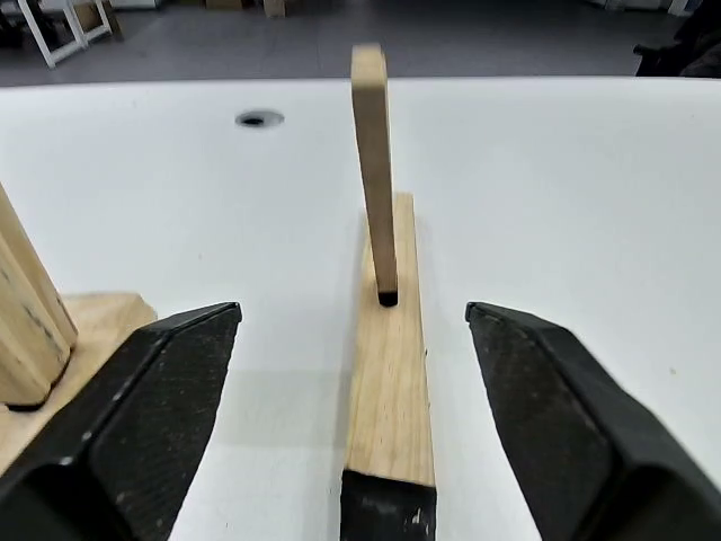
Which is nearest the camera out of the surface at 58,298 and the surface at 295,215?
The surface at 58,298

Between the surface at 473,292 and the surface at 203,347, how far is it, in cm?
18.4 cm

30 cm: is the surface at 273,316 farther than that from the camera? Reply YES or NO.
NO

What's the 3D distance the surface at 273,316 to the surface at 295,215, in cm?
10.3 cm

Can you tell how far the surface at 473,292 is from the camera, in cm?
22.5 cm

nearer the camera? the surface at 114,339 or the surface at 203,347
The surface at 203,347

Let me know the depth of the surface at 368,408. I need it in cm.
13.3 cm

